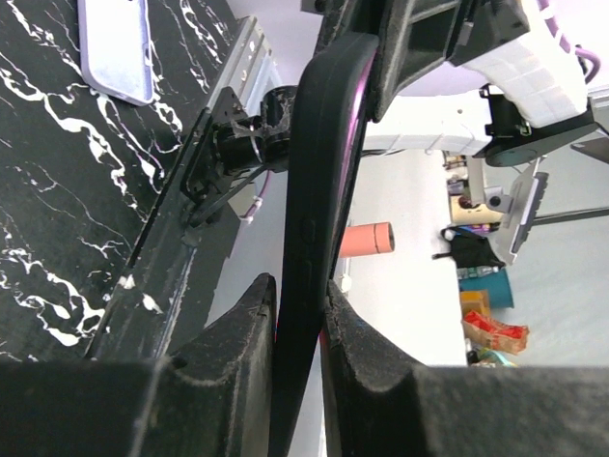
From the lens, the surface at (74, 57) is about 349 millimeters away.
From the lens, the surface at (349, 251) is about 904 millimeters away.
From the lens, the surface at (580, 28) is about 628 millimeters away.
